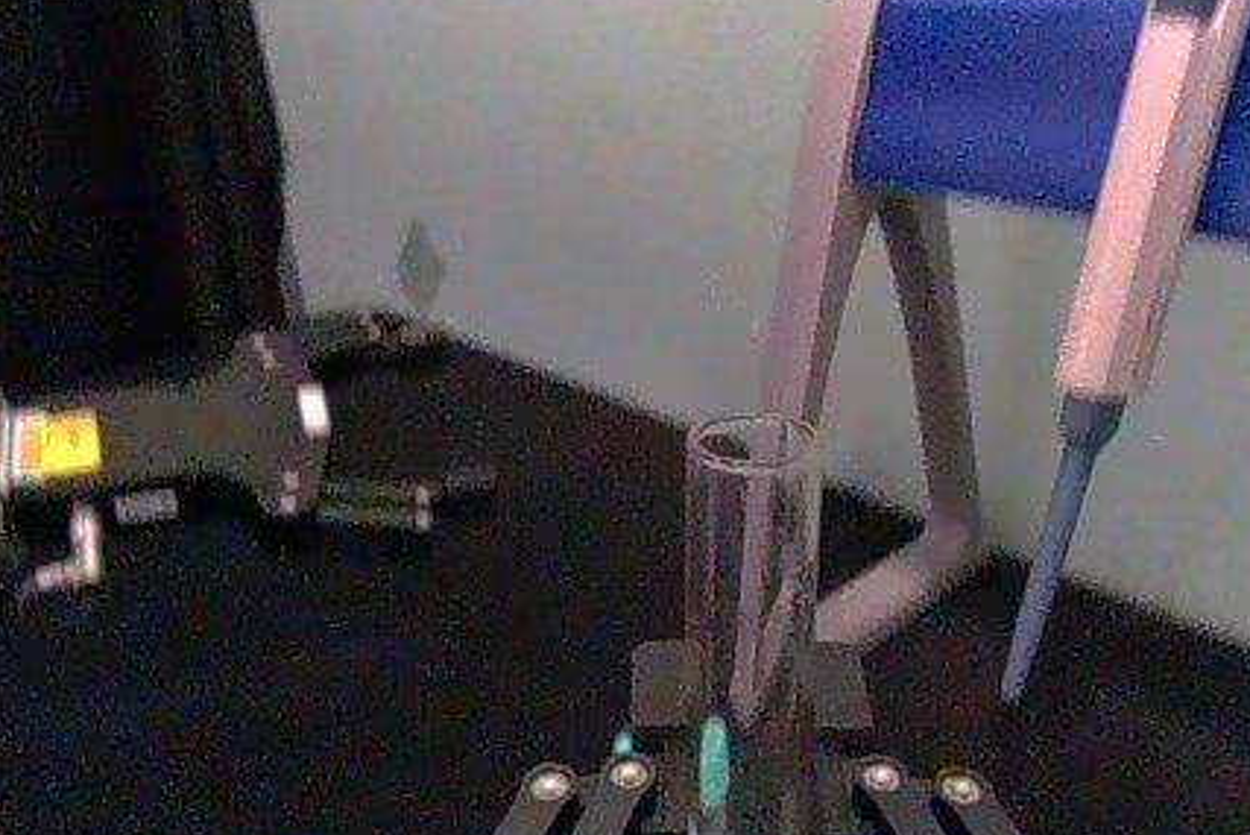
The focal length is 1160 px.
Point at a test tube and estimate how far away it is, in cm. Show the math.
Pixel: (753, 733)
Edges: (699, 660), (805, 664)
Apparent span = √((805 - 699)² + (664 - 660)²) = 106 px
True span ≈ 1.3 cm
Depth = focal length × true span / apparent span = 1160 × 1.3 / 106 = 14.2 cm
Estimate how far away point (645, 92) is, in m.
0.651
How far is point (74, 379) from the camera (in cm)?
94.7
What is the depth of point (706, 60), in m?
0.611
